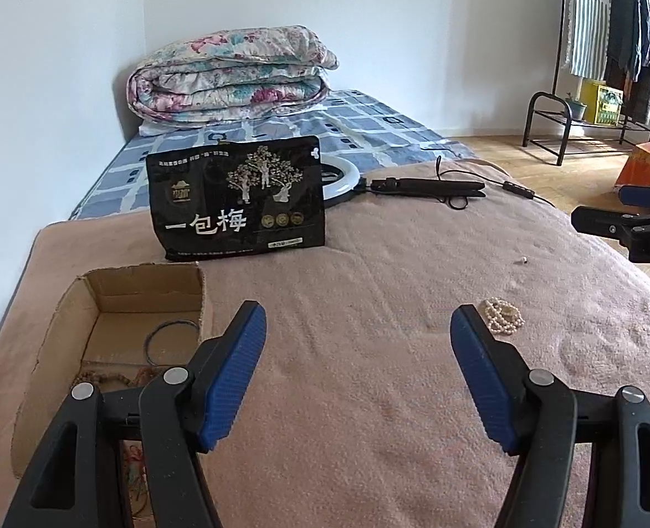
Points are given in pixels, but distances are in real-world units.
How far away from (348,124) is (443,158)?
0.358 meters

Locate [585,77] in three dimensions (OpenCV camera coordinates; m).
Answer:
(1.609, -1.110, 1.425)

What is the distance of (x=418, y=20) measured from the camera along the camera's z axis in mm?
1390

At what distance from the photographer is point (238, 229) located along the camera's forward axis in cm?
43.7

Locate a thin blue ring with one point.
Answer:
(172, 342)

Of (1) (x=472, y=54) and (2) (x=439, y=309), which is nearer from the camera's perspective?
(2) (x=439, y=309)

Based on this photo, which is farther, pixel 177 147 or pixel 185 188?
pixel 177 147

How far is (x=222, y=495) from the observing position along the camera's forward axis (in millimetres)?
215

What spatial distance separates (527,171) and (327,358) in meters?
1.621

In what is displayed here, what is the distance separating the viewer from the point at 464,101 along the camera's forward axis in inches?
68.87

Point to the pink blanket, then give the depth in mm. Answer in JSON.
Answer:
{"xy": [354, 398], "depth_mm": 287}

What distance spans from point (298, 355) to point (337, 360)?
3.8 cm

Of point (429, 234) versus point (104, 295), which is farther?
point (429, 234)

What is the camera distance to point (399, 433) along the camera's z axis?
10.11 inches

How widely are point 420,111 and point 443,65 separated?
308mm

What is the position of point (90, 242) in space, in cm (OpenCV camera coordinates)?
(-39.2, -2.1, 47.4)

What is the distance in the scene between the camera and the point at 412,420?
265 millimetres

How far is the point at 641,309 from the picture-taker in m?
0.317

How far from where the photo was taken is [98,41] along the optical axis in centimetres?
67.9
